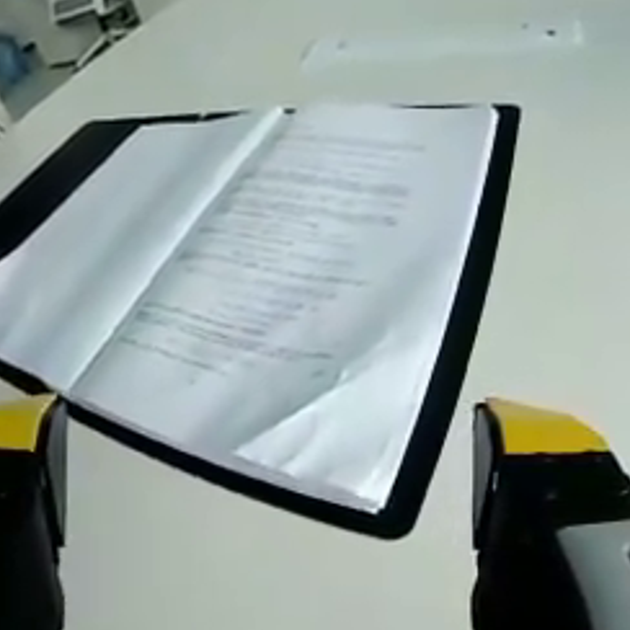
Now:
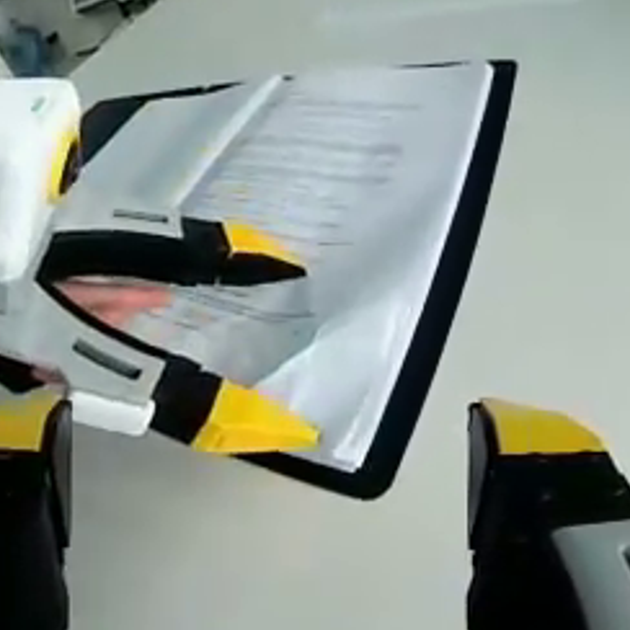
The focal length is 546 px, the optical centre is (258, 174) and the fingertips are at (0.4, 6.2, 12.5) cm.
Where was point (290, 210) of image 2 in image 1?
[298, 247]
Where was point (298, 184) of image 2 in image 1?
[305, 221]
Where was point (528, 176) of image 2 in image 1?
[532, 220]
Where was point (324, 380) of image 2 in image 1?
[347, 423]
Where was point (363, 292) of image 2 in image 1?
[378, 334]
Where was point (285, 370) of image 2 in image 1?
[307, 412]
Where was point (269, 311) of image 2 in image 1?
[283, 348]
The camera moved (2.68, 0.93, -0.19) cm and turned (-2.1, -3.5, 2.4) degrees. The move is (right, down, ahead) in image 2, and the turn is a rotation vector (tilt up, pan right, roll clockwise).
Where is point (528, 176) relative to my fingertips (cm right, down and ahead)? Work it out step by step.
Same point in image 1: (532, 220)
Lens distortion: too large to triangulate
Estimated depth ≈ 27.8 cm
Right of the camera ≈ 15.0 cm
Down from the camera ≈ 0.1 cm
Offset = (right, down, depth) - fingertips = (15.0, 0.1, 27.8) - (0.4, 6.2, 12.5) = (14.6, -6.1, 15.3) cm
Between the fingers? no
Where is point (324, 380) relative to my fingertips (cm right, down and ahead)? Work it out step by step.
Same point in image 1: (347, 423)
Lens distortion: large, but it mostly cancels out here
Corrected for the turn = (347, 423) rotated by (2.1, 3.5, -2.4) degrees = (390, 398)
Disparity in x = 390 - 324 = 66 px
Pixels from centre = 390 - 258 = 132 px
Depth = (focal length * move right - pixels from centre * move ahead) / disparity = (546 * 2.68 - 132 * (-0.19)) / 66 = (1463.28 - (-25.08)) / 66 = 1488.36 / 66 = 22.6 cm
Right of the camera ≈ 2.9 cm
Down from the camera ≈ 9.0 cm
Offset = (right, down, depth) - fingertips = (2.9, 9.0, 22.6) - (0.4, 6.2, 12.5) = (2.5, 2.8, 10.1) cm
Between the fingers? no
